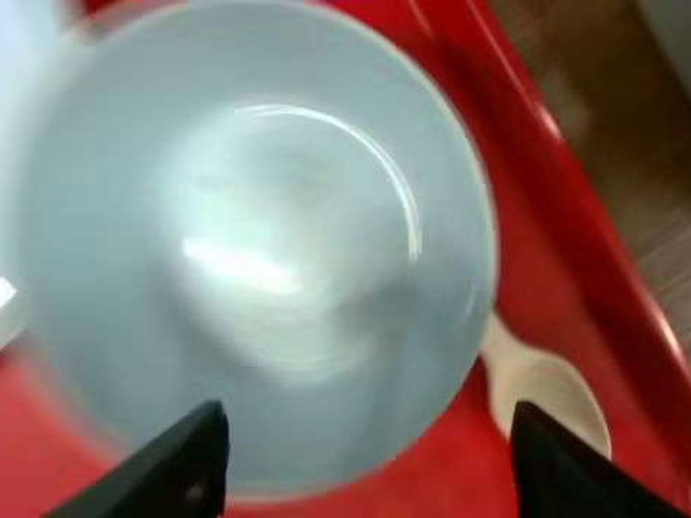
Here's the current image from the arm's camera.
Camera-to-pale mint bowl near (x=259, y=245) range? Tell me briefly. Roughly 159 millimeters from the viewpoint.
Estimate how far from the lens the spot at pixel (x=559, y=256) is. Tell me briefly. Close to 160 millimeters.
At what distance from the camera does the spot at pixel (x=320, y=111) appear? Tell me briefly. Somewhere near 149 millimeters.
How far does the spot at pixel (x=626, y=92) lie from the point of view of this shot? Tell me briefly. 159 millimeters from the camera.
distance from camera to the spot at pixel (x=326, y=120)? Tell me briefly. Roughly 149 millimeters.
